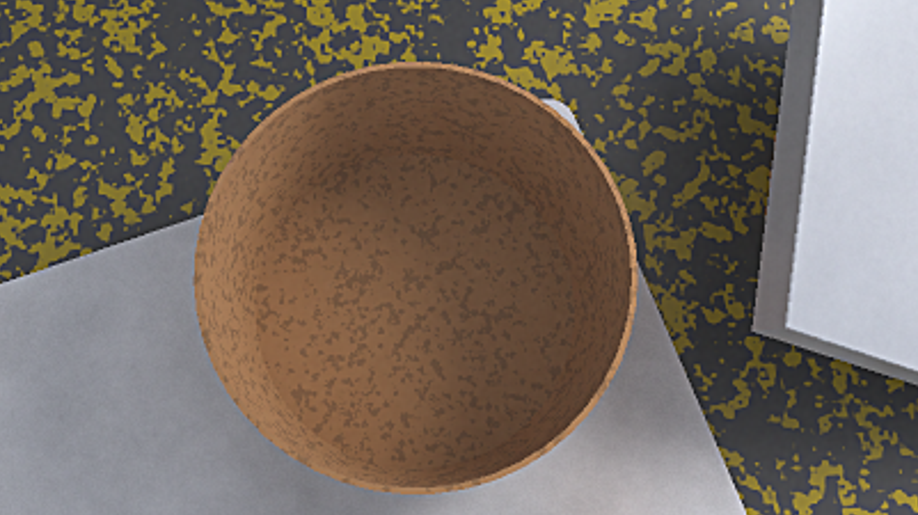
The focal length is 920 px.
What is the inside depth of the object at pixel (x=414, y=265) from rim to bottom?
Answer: 7.4 centimeters
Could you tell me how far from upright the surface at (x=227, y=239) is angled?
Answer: 4°
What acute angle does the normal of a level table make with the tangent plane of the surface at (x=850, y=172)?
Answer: 67°
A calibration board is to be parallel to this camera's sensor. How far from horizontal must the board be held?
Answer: 14°
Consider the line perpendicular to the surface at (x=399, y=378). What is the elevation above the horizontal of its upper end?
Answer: 90°
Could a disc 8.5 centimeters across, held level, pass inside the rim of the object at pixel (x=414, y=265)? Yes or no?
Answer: Yes
